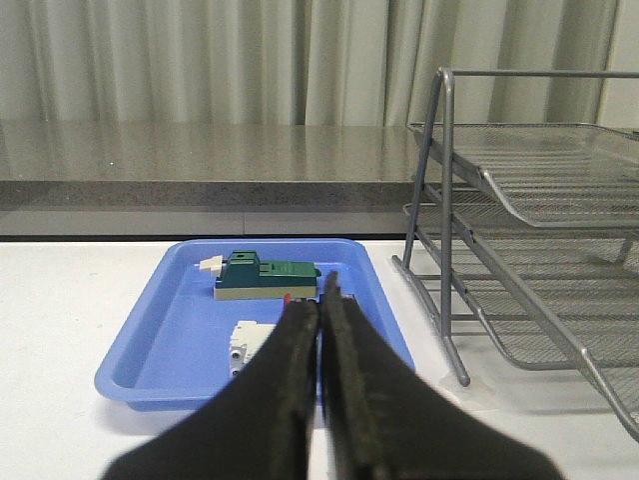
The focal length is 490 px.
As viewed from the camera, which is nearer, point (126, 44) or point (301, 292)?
point (301, 292)

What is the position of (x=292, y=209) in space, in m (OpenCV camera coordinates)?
(-0.043, -0.013, 0.746)

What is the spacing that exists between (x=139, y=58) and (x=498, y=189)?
1100 millimetres

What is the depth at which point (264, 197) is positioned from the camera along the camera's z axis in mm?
737

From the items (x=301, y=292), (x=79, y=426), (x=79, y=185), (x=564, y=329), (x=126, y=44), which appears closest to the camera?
(x=564, y=329)

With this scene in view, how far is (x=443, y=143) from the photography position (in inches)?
18.56

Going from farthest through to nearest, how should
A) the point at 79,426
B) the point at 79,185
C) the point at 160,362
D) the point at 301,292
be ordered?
1. the point at 79,185
2. the point at 301,292
3. the point at 160,362
4. the point at 79,426

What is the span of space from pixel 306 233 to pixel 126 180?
0.276 metres

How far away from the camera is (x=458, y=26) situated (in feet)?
4.222

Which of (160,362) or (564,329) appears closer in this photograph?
(564,329)

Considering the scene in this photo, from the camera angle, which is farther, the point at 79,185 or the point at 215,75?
the point at 215,75

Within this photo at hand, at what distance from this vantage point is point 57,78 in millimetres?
1210

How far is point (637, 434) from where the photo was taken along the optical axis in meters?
0.248

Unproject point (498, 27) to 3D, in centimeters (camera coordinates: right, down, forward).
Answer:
(44.8, -47.7, 123.8)

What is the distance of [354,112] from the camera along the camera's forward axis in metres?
1.287

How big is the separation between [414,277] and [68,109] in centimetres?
104.5

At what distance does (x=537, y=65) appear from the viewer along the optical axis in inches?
50.92

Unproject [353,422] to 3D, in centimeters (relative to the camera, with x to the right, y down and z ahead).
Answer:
(0.5, 2.8, 6.6)

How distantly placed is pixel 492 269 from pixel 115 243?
558 millimetres

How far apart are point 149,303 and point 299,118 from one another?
873 millimetres

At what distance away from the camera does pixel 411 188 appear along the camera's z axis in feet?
2.429

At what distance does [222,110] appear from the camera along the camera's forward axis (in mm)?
1286

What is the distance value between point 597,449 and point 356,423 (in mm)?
393
